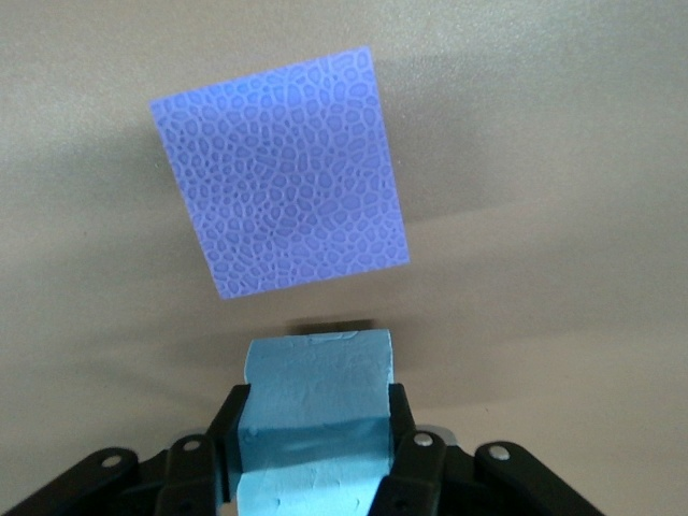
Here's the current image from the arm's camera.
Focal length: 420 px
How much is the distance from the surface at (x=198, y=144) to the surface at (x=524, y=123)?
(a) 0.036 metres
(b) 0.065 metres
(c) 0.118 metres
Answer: c
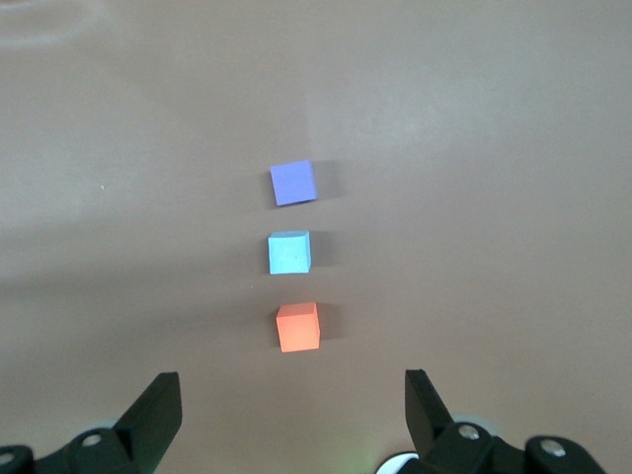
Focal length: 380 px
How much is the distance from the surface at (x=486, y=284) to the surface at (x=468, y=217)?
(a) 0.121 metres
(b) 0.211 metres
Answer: a
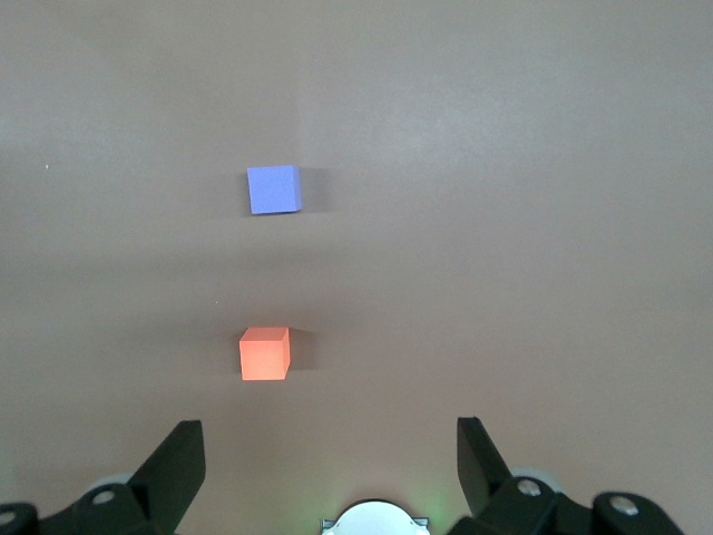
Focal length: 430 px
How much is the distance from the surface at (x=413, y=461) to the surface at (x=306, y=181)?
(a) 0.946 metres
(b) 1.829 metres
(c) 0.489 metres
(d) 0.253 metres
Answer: c
